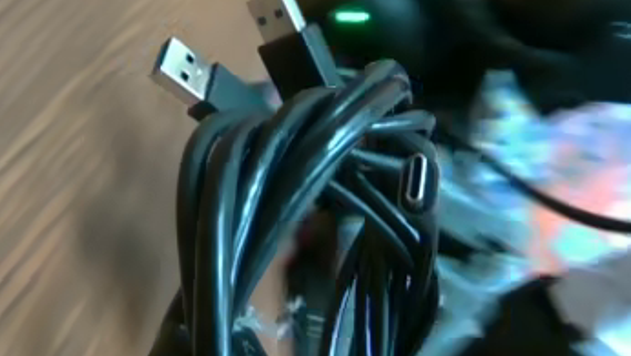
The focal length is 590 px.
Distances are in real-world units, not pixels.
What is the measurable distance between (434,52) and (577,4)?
0.198 ft

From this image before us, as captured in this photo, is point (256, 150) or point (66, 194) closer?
point (256, 150)

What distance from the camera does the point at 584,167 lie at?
41.93 inches

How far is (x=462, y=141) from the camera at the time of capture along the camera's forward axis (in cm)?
30.2

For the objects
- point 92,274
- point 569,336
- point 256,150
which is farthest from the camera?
point 569,336

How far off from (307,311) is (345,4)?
0.14m

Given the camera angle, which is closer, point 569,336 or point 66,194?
point 66,194

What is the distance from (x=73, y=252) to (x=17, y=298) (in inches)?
1.71

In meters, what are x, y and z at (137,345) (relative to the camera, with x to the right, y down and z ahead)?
(-0.089, 0.084, 0.290)

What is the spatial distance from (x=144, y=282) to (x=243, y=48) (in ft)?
1.15

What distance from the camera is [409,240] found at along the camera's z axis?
160 millimetres

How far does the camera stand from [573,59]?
0.28 metres

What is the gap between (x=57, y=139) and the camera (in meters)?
0.30

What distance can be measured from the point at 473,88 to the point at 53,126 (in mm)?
214

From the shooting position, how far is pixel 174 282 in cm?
33.6

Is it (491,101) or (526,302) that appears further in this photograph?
(526,302)

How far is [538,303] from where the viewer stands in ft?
1.53

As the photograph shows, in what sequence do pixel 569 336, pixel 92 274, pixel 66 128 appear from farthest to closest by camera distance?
pixel 569 336, pixel 66 128, pixel 92 274

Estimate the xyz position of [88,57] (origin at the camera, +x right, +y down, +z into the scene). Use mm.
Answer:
(-143, -76, 355)

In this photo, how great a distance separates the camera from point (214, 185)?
8.8cm

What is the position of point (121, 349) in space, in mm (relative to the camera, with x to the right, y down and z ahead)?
(-93, 82, 278)

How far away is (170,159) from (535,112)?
0.22 meters

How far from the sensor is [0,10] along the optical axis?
299 millimetres
